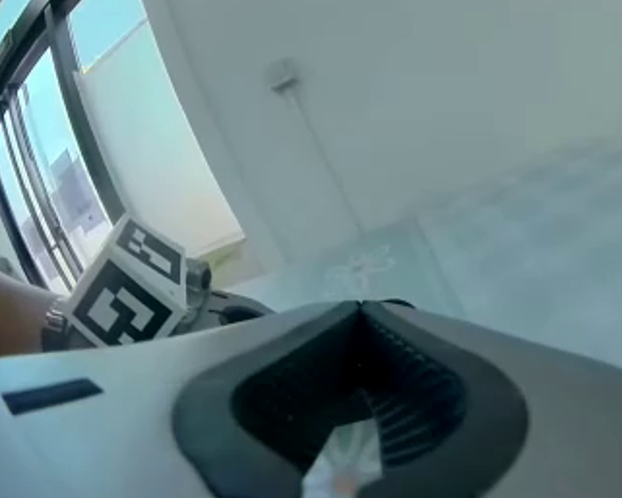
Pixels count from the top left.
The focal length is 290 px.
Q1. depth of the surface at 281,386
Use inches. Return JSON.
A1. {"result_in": 3.0}

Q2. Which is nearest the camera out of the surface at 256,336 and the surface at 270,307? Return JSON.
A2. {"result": "surface at 256,336"}

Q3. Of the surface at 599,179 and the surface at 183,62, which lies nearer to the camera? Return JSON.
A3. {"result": "surface at 599,179"}

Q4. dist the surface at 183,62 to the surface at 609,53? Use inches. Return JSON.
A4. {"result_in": 56.9}

